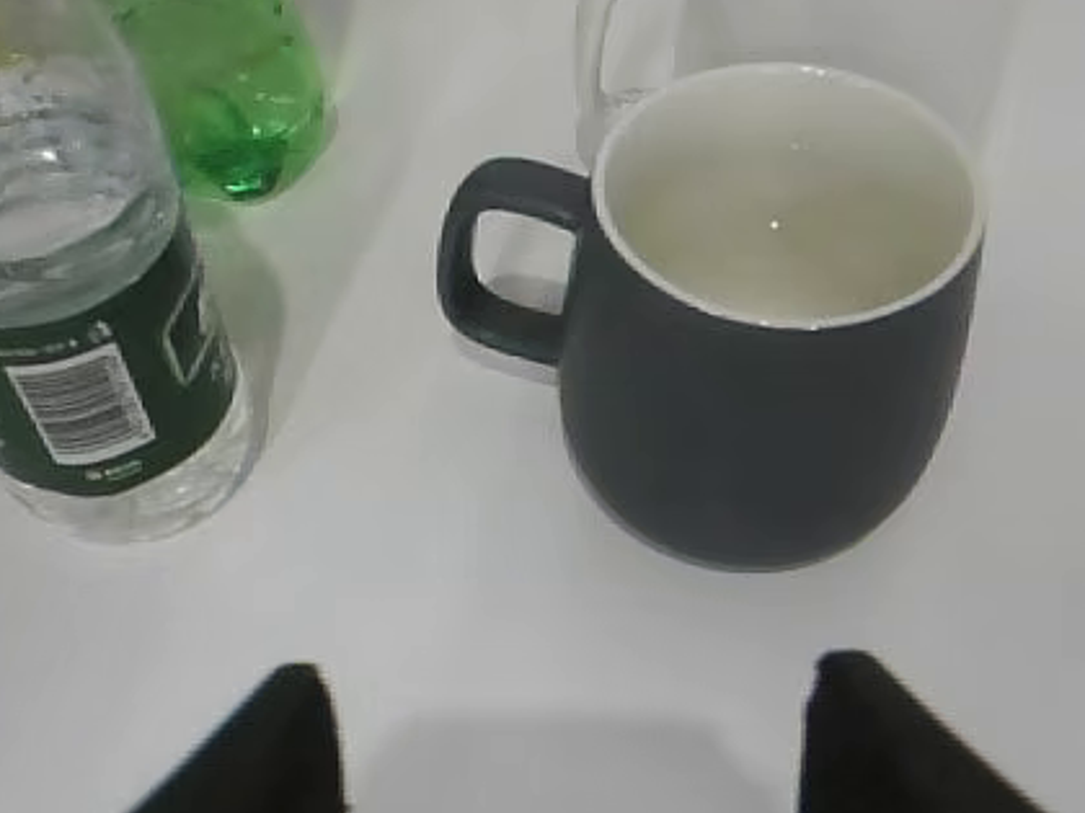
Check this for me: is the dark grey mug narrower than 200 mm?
Yes.

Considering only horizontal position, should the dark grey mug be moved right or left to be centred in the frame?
left

